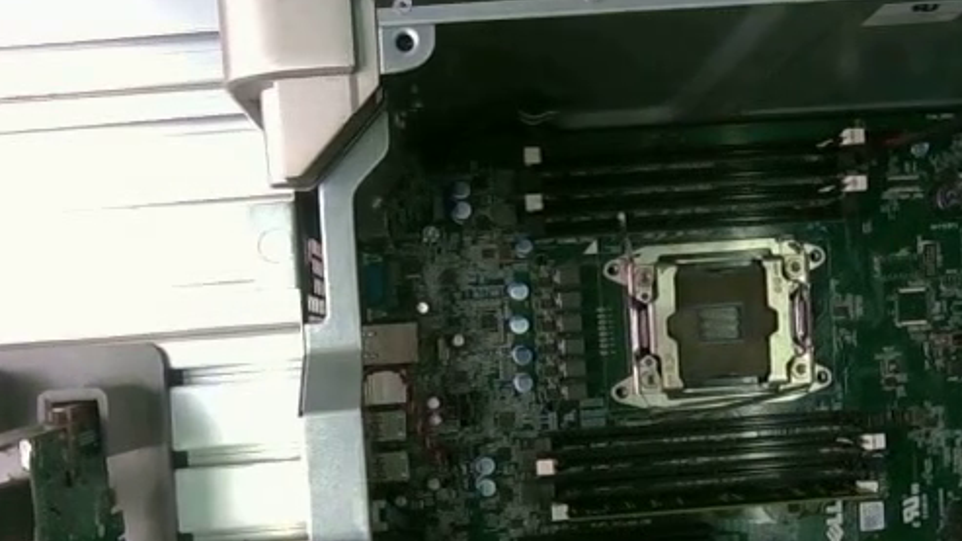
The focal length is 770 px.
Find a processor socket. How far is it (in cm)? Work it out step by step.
Location: (717, 309)
Edges: (630, 328), (811, 318)
Apparent span = sqrt((811 - 630)^2 + (328 - 318)^2) = 181 px
Physical span: about 8.4 cm
Depth = focal length * physical span / apparent span = 770 * 8.4 / 181 = 35.7 cm
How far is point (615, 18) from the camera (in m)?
0.210
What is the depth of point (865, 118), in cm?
34.4
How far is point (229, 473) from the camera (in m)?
0.371
